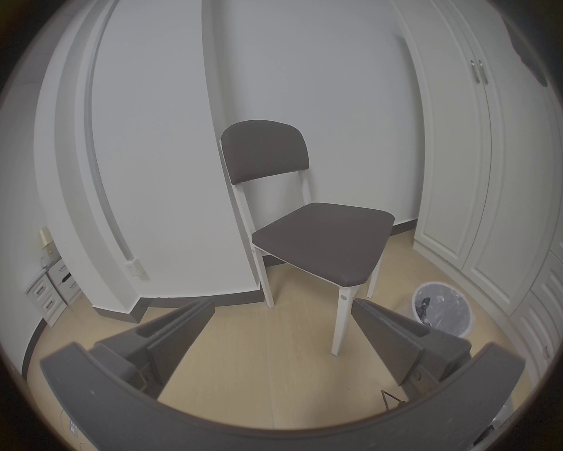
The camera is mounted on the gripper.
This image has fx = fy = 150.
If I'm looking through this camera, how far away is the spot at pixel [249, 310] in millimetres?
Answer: 703 mm
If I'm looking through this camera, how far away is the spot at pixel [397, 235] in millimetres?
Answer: 1052 mm
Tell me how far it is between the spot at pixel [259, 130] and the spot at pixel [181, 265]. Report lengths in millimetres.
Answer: 666 mm
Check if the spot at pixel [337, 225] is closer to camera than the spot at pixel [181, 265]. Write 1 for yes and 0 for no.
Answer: 1
